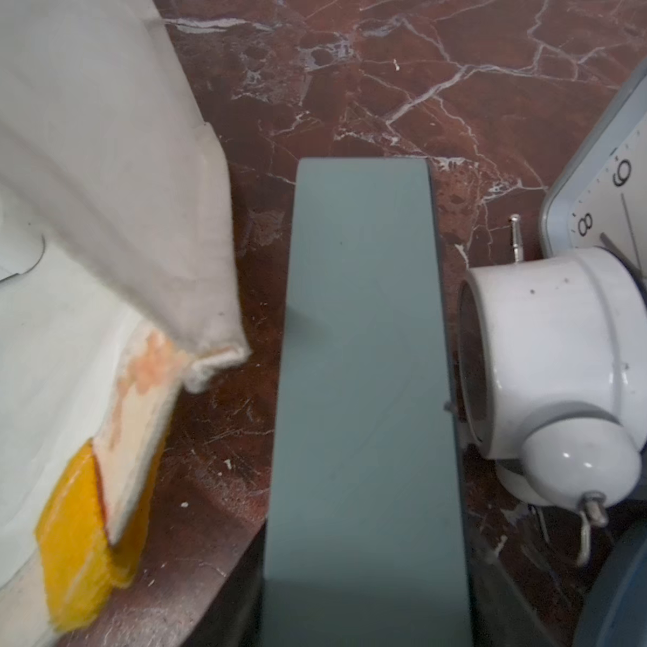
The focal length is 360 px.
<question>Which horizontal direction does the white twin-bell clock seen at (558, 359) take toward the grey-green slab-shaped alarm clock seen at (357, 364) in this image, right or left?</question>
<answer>left</answer>
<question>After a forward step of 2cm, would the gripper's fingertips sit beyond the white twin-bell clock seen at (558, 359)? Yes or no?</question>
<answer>no</answer>
